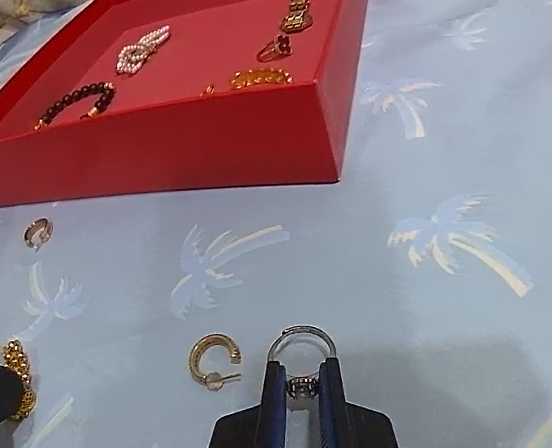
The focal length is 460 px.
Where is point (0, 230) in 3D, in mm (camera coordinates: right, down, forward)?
(-169, 0, 245)

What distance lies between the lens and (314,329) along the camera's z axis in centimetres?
14.7

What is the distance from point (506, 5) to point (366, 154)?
0.569ft

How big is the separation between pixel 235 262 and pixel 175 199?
5.5 cm

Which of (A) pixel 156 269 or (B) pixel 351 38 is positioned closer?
(A) pixel 156 269

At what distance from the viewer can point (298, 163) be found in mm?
188

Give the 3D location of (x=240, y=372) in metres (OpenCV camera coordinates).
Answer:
(-0.012, 0.048, 0.143)

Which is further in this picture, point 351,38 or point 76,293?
point 351,38

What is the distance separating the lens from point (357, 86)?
0.787 ft

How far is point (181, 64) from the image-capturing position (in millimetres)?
314

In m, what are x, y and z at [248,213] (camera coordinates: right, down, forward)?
(-0.012, -0.004, 0.193)

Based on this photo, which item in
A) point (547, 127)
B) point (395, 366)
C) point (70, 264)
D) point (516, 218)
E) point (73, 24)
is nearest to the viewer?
point (395, 366)

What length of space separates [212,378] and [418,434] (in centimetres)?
6.8

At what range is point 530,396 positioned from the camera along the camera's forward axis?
0.111m

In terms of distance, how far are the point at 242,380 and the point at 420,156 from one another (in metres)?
0.119

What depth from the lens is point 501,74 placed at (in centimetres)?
21.3

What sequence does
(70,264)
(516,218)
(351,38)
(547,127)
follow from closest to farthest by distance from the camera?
(516,218) < (547,127) < (70,264) < (351,38)

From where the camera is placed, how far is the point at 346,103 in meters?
0.210

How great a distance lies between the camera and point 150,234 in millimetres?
201

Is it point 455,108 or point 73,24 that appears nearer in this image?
point 455,108

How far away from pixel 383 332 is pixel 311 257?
42 mm

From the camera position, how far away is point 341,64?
202mm

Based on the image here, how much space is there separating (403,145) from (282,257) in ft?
0.251
